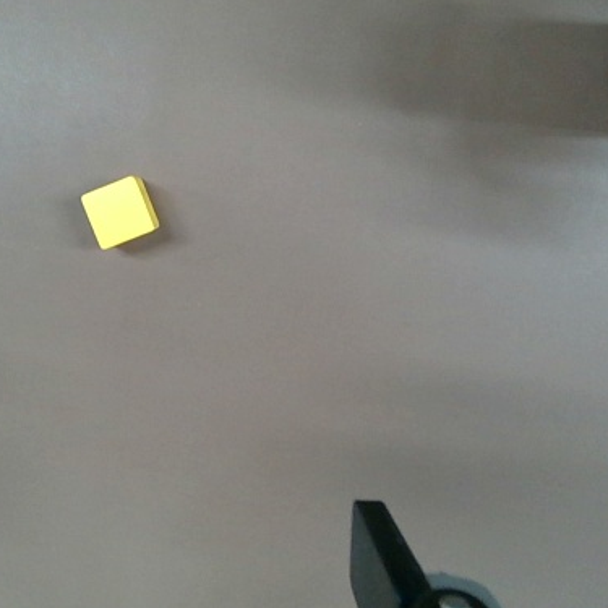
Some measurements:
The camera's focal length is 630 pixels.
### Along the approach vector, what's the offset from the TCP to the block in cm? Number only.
37.7

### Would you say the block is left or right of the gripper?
left

